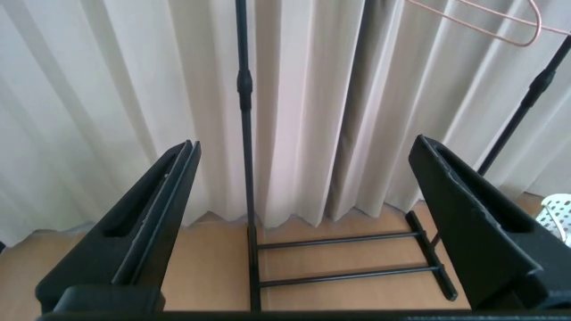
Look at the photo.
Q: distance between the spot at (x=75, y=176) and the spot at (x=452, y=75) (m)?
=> 1.357 metres
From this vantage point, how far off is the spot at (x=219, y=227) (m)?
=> 1.315 metres
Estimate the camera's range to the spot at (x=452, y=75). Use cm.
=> 93.0 centimetres
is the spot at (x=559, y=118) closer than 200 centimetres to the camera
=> Yes
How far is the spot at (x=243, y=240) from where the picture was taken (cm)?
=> 127.1 centimetres
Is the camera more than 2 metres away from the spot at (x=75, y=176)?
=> No
